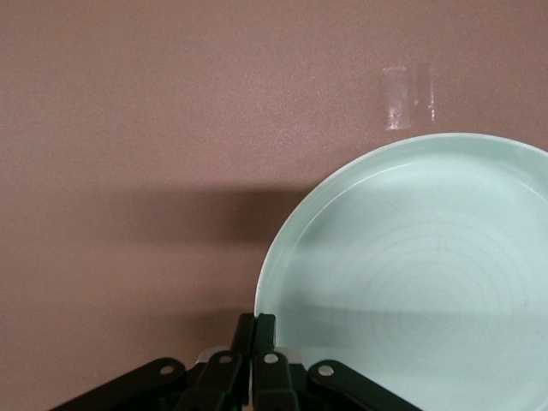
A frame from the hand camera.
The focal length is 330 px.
Operator: Please tell me the depth of the green plate located at (411, 282) as seen from the camera.
Robot: 161 millimeters
Operator: Please tell me the depth of pixel (58, 50) as seen from the camera.
Robot: 159 millimeters
Operator: Please tell me the depth of pixel (426, 40) as seen from the camera.
Robot: 151 millimeters
Operator: Please tell me the depth of pixel (220, 393) as seen from the camera.
Robot: 92 millimeters
Operator: Please tell me the depth of pixel (463, 365) as seen from the camera.
Robot: 162 millimeters
